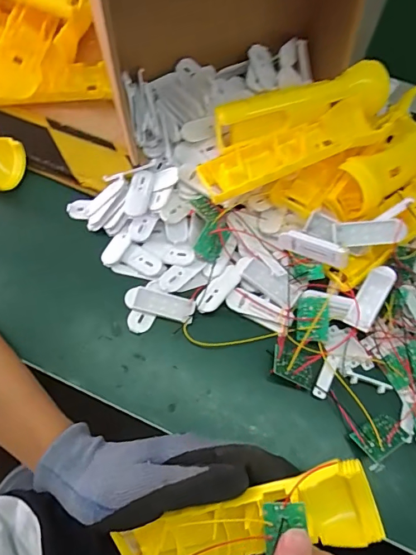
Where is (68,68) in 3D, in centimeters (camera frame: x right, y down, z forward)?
(-13.9, -20.8, 43.1)

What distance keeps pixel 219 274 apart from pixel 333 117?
0.550 feet

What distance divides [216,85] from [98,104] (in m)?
0.124

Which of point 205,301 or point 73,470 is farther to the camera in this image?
point 205,301

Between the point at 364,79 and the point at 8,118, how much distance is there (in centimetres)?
34.4

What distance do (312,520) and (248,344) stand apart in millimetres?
132

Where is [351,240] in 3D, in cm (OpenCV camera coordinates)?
(11.6, -3.0, 34.8)

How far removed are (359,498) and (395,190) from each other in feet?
0.835

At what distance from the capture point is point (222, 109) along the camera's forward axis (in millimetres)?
353

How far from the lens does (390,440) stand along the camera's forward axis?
0.314 meters

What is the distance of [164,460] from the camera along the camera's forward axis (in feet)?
0.885

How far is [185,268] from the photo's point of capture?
37.4 cm

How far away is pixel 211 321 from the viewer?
0.359 m

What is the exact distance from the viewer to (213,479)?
25.6 centimetres

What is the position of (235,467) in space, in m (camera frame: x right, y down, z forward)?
(0.016, 0.115, 0.263)

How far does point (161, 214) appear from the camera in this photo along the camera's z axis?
0.366 metres

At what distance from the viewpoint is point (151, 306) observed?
36.1 centimetres

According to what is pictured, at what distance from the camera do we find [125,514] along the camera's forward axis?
0.831ft

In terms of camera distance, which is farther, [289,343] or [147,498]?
[289,343]

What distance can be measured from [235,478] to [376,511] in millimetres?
83

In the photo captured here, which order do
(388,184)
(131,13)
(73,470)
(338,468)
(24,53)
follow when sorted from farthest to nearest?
(24,53) → (388,184) → (131,13) → (73,470) → (338,468)

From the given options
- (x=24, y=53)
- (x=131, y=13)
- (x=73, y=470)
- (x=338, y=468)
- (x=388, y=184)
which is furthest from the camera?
(x=24, y=53)

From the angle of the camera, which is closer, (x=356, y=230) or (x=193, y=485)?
(x=193, y=485)
